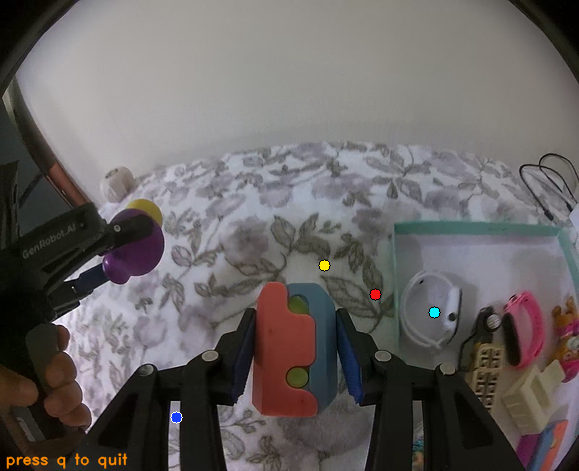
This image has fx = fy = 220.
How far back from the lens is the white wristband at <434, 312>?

0.146 m

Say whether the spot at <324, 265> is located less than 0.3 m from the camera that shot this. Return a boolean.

true

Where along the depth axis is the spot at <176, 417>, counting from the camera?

0.146 m

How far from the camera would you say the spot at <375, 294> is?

0.173 m

